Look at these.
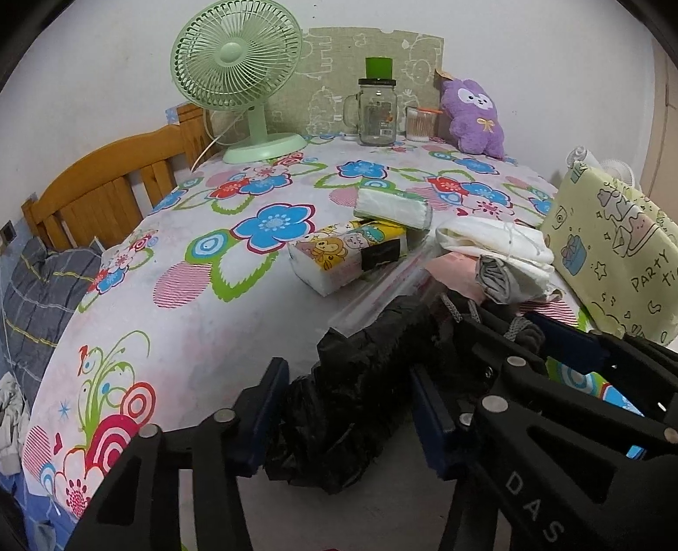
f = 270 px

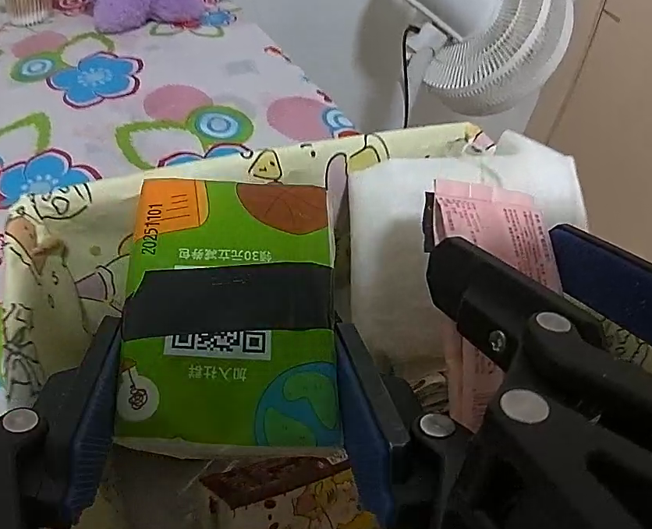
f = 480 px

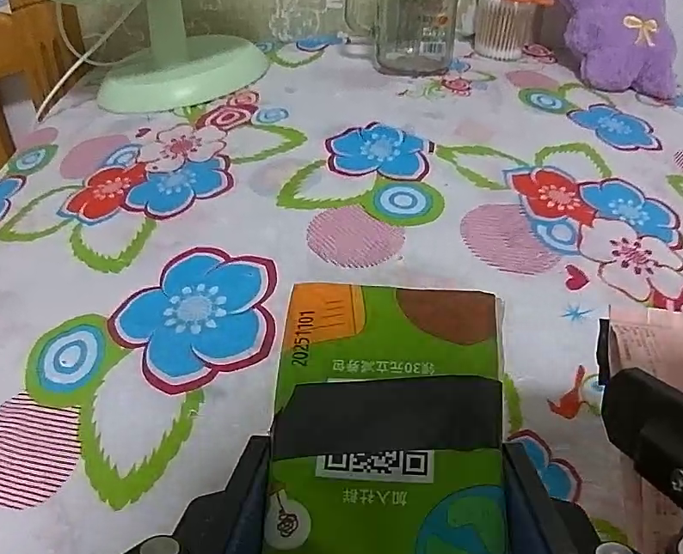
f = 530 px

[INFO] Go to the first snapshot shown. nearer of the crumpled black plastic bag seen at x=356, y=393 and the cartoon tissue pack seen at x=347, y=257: the crumpled black plastic bag
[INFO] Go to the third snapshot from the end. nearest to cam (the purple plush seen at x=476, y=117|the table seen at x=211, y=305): the table
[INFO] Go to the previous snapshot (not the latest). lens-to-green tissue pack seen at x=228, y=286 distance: 11.0 centimeters
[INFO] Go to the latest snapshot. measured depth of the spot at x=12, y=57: 50.2 centimeters
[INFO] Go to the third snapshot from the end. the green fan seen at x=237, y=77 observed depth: 31.1 centimeters
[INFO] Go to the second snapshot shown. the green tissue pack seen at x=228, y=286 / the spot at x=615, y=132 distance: 112.4 centimeters
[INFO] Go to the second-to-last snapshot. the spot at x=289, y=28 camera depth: 67.2 centimeters
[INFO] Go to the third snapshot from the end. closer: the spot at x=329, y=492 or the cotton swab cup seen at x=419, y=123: the spot at x=329, y=492
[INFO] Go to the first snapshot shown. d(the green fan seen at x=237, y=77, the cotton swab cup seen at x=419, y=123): 38.1 centimeters
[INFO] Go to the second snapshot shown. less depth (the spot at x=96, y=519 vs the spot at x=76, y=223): the spot at x=96, y=519
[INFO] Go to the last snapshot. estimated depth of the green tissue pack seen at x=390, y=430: 10.4 centimeters
